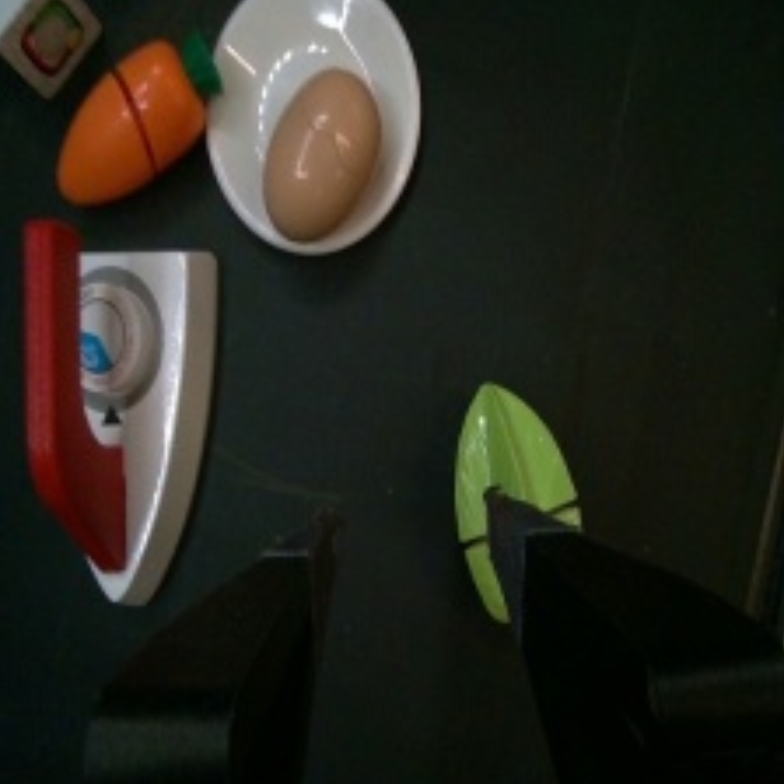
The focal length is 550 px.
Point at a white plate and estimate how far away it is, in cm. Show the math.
Location: (274, 40)
Edge pixels: (211, 122), (418, 122)
Size in pixels = 418 - 211 = 207 px
Actual size: about 10.4 cm
Depth = focal length * actual size / size in pixels = 550 * 10.4 / 207 = 27.6 cm
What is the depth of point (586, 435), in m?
0.27
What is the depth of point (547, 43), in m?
0.28
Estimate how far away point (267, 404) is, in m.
0.27
